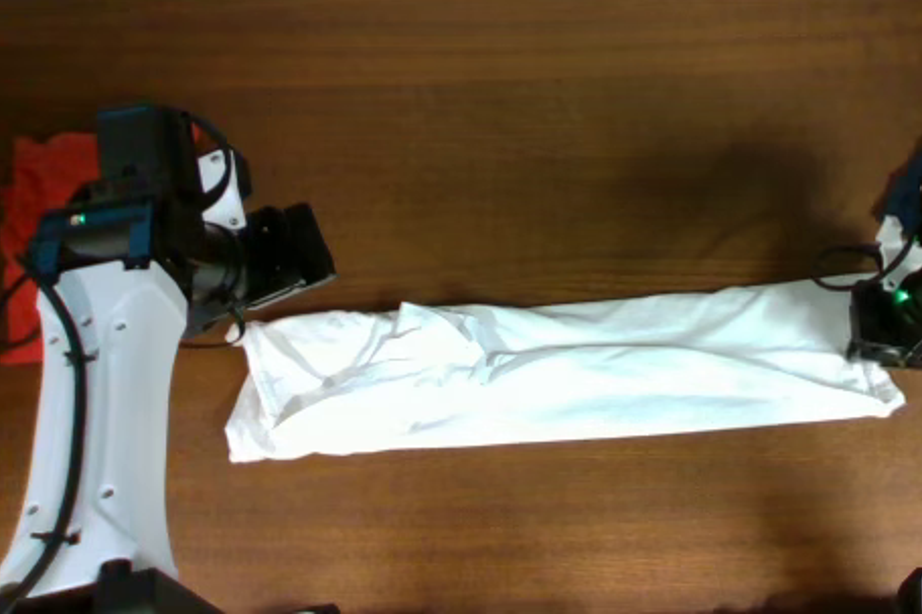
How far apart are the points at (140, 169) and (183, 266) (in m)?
0.08
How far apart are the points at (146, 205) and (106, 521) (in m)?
0.19
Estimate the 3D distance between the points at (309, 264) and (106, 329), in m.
0.24
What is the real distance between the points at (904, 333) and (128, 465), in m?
0.63
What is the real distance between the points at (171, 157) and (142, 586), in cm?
30.7
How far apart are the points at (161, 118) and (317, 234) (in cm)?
14.9
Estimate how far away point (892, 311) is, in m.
0.82
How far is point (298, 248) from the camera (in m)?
0.72
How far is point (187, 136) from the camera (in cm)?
62.8
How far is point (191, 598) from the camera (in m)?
0.43
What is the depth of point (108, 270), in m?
0.50
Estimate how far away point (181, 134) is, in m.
0.62
